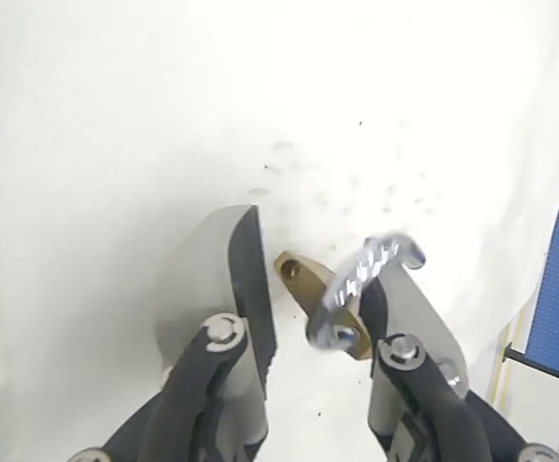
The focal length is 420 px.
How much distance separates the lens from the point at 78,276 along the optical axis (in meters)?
0.11

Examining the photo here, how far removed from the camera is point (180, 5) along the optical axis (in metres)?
0.11

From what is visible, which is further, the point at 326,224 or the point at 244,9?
the point at 326,224

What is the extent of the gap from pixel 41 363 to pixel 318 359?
0.12 m

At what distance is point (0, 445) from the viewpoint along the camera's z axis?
0.358ft

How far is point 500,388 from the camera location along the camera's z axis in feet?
11.44

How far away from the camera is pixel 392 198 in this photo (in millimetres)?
204

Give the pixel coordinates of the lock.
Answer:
(307, 295)

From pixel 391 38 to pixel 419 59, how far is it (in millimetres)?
25

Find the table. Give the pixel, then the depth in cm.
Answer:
(118, 53), 10.4 cm

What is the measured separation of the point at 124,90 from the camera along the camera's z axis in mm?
107

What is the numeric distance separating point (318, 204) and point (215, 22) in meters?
0.07

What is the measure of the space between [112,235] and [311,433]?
165 mm

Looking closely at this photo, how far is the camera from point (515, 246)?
0.41m

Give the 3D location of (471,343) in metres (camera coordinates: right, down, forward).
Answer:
(0.197, 0.116, 0.401)

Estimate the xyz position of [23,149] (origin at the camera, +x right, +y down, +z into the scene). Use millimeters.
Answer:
(-56, -18, 96)

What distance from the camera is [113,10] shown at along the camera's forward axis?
0.10 m

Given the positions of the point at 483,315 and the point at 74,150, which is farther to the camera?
the point at 483,315

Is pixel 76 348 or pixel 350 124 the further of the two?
pixel 350 124
